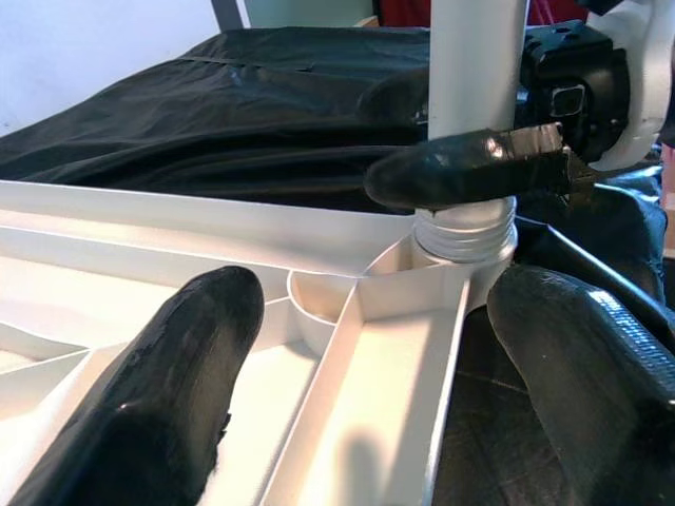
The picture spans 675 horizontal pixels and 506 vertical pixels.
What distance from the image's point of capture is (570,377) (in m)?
0.073

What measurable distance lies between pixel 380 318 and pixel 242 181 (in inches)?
7.08

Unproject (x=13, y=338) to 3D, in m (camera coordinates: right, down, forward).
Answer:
(-0.184, 0.048, 0.238)

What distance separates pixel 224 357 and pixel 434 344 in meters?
0.152

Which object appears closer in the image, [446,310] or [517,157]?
[517,157]

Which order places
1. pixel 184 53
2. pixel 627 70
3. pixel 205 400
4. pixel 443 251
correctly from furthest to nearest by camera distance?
pixel 184 53, pixel 443 251, pixel 627 70, pixel 205 400

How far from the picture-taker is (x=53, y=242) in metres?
0.287

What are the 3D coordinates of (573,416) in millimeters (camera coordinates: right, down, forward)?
(39, 28, 73)

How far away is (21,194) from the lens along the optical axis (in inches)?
13.04

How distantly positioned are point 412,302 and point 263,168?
0.596ft

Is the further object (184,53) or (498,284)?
(184,53)

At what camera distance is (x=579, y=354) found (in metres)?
0.070

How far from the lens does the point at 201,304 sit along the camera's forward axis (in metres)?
0.076

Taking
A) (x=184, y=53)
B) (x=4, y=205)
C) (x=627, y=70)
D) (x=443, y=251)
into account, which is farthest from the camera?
(x=184, y=53)

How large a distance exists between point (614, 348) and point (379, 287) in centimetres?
15.7

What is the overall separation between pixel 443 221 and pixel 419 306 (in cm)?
4.6

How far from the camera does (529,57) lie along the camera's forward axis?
175 mm

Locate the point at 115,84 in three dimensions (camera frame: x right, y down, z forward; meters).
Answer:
(-0.303, -0.226, 0.569)

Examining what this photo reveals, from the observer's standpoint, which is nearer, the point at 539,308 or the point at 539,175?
the point at 539,308

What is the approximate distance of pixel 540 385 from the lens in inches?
3.25

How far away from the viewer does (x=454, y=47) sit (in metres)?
0.174

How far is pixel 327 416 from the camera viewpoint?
190mm

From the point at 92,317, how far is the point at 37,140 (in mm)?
317
